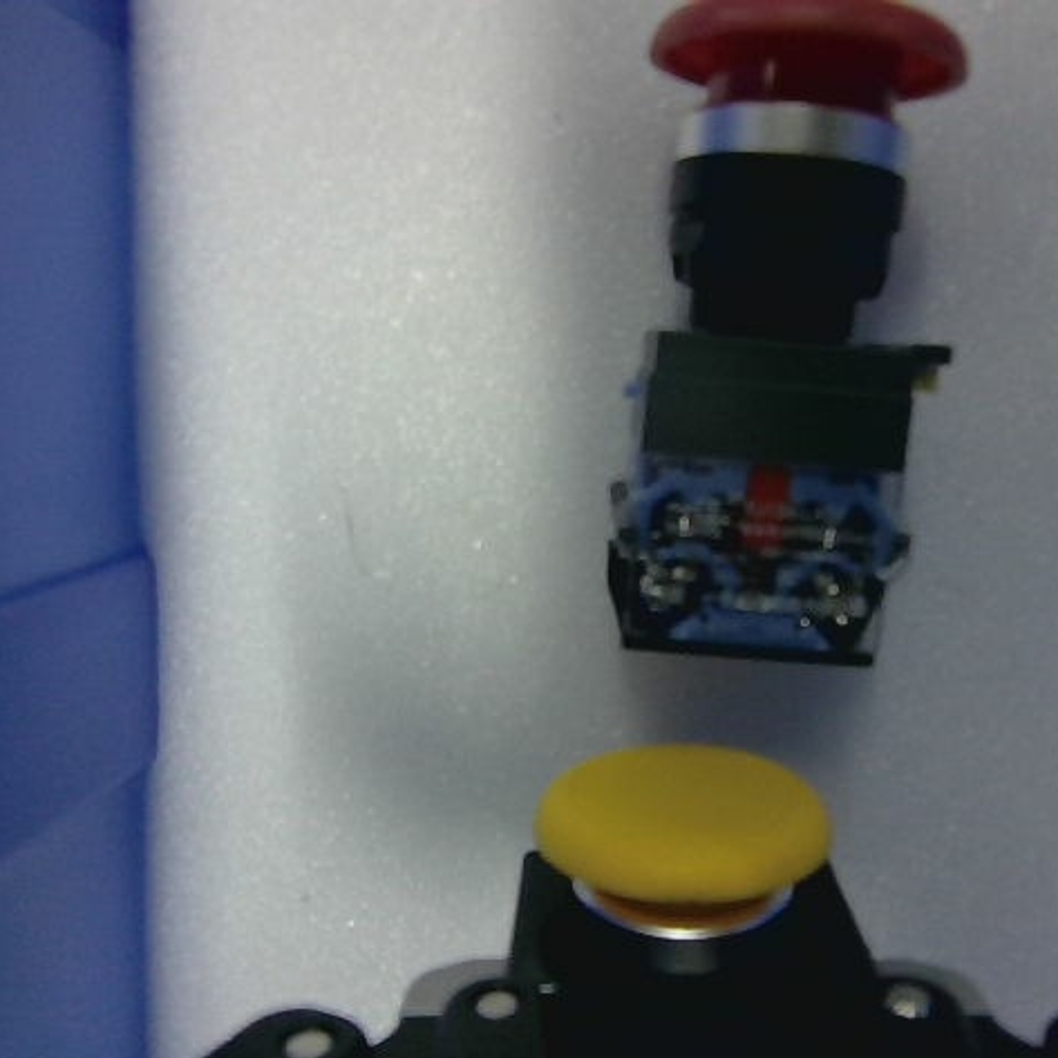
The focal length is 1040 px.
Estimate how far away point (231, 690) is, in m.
0.161
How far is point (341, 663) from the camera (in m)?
0.161
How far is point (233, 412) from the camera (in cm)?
15.5
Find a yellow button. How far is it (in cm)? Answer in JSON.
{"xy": [685, 826], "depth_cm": 14.1}
